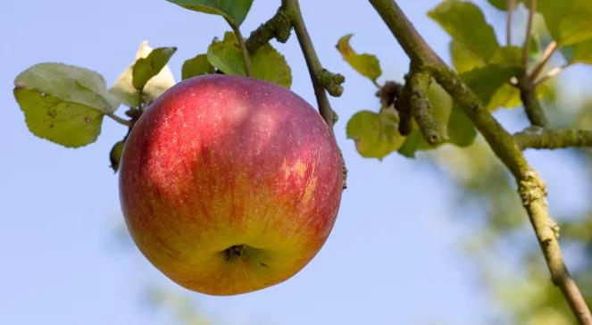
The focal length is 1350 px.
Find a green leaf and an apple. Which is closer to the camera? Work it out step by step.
Green leaf: at (63, 103), depth ≈ 51.8 cm
Apple: at (230, 183), depth ≈ 43.5 cm
Depths: 43.5 < 51.8
Closer to the camera: apple
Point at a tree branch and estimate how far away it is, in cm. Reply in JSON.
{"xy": [423, 106], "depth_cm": 52.0}
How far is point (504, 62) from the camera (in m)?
0.617
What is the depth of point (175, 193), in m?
0.440
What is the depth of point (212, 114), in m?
0.447
